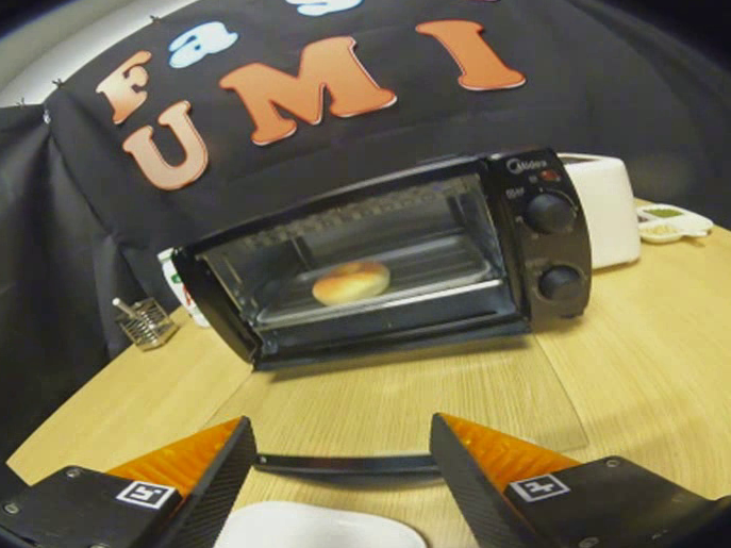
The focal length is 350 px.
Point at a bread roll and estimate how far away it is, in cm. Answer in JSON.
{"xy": [356, 281], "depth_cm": 33.9}
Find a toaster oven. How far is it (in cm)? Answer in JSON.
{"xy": [465, 279], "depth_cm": 28.7}
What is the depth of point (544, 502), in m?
0.063
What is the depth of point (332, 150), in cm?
80.1
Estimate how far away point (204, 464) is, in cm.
10.2
